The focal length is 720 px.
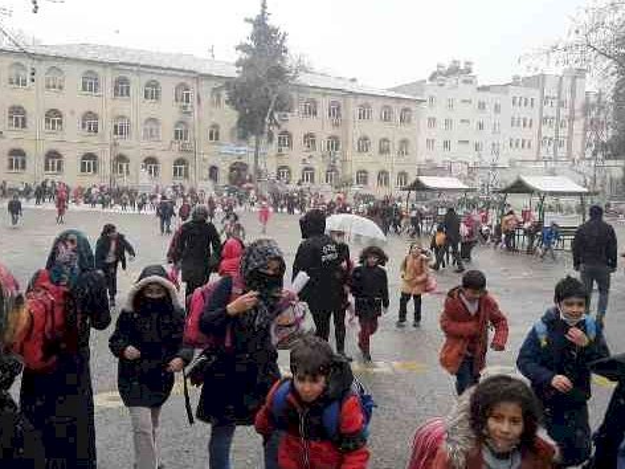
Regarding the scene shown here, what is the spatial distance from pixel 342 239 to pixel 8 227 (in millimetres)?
21114

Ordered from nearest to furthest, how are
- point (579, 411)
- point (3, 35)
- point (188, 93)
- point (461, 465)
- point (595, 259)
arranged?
1. point (461, 465)
2. point (579, 411)
3. point (3, 35)
4. point (595, 259)
5. point (188, 93)

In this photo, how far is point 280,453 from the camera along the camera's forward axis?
3561 millimetres

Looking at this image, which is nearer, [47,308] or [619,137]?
[47,308]

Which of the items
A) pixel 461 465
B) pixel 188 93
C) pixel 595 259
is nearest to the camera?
pixel 461 465

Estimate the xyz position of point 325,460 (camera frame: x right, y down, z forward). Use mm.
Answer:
(61, 1076, 3431)

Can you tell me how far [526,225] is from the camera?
25.1 meters

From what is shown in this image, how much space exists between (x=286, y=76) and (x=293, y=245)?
130 feet

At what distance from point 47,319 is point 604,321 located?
9.92 m

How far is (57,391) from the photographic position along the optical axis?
12.6 feet

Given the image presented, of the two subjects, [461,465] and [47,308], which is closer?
[461,465]

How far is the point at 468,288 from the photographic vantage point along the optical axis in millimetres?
6080

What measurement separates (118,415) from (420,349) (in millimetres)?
4323

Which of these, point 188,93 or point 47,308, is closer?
point 47,308

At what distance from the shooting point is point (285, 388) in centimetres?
353

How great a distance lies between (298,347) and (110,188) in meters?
50.0

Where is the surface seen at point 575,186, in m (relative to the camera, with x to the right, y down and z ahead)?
(9.07, -1.67, 24.44)

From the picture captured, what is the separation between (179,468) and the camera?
5054 millimetres

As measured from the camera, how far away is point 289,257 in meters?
20.9

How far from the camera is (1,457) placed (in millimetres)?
1819

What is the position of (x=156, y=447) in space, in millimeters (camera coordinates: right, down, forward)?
(-1161, 1590, 5445)

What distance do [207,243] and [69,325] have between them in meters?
6.63

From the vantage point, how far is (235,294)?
4418 mm
